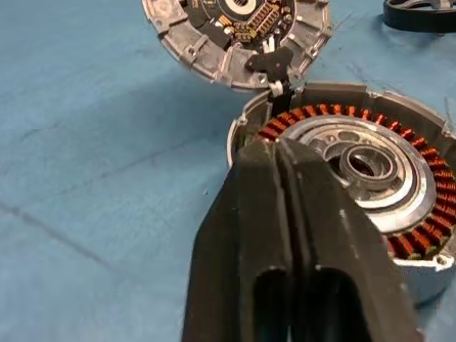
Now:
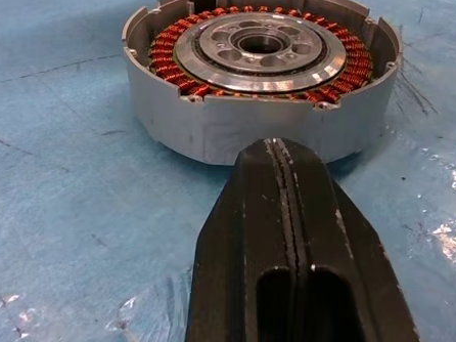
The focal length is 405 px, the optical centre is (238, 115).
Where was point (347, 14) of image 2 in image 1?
[419, 119]
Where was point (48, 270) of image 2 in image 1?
out of view
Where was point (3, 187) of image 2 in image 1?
[127, 327]
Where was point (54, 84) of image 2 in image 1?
[137, 186]
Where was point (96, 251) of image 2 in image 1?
out of view
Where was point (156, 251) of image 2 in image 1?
out of view
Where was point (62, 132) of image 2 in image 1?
[164, 252]
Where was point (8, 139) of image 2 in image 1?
[113, 263]
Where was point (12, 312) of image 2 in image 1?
out of view
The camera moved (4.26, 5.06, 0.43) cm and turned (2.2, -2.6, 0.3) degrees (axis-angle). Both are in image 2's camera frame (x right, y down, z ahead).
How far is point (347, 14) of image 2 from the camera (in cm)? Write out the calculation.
Same point in image 1: (419, 119)
Lens distortion: small
Without the rotation = (419, 119) rotated by (-2.2, 2.6, -0.3) degrees = (442, 134)
Shift in y = 134 - 14 = 120 px
Pixels from centre = 134 - 115 = 19 px
Depth = (focal length * move down - pixels from centre * move ahead) / shift = (405 * 5.06 - 19 * 0.43) / 120 = (2049.3 - 8.17) / 120 = 2041.13 / 120 = 17.0 cm
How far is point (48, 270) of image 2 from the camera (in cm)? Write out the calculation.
Same point in image 1: out of view, so can't triangulate
Depth by eye ~ 10.1 cm
